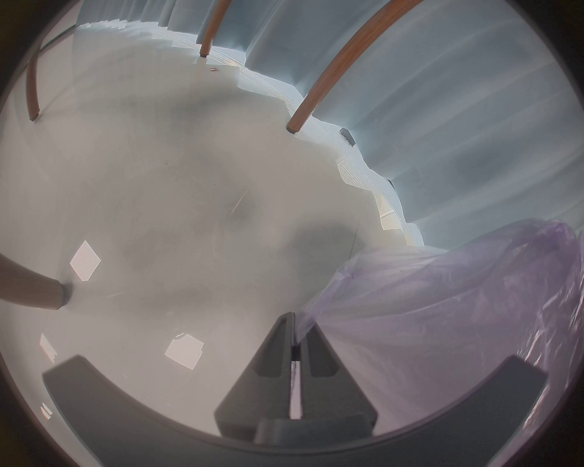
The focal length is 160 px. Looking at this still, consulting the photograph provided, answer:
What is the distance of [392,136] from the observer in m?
0.270

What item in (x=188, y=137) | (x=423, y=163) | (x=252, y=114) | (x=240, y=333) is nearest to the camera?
(x=240, y=333)

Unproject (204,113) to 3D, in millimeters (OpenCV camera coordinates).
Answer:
(-133, -182, 182)

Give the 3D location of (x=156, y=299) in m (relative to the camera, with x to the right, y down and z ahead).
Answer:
(-0.116, 0.057, 0.102)

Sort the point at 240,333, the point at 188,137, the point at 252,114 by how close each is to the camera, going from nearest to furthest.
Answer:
the point at 240,333, the point at 188,137, the point at 252,114

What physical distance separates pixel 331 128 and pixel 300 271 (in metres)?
0.368

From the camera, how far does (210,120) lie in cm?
18.6

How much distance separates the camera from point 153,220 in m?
0.120

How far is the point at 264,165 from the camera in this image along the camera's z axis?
0.213m

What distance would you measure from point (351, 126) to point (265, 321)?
0.448m

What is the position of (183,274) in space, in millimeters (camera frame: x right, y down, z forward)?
(-99, 37, 123)

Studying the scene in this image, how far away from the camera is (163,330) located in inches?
3.80

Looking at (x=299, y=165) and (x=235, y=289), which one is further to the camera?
(x=299, y=165)

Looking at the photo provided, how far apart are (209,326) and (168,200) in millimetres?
130

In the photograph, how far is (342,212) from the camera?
0.266 m

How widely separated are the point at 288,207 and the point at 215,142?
5.38 inches

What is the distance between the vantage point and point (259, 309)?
0.498 feet

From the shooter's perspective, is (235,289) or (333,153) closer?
(235,289)

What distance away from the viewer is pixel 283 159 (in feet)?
0.768

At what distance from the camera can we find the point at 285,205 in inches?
8.30

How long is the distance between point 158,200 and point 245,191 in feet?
0.327

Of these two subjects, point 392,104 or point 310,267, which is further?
point 392,104

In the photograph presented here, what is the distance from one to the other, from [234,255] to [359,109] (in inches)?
15.40
